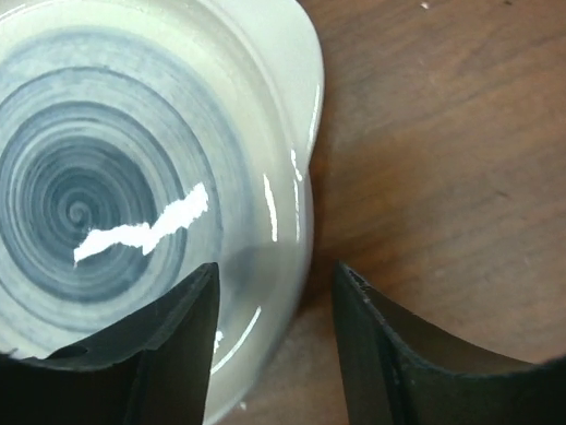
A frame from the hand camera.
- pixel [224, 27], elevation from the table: 23 mm
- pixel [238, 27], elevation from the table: 25 mm
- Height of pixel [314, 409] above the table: 0 mm
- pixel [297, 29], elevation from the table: 25 mm
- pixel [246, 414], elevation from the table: 0 mm
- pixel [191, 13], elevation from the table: 20 mm
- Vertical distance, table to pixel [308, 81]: 23 mm
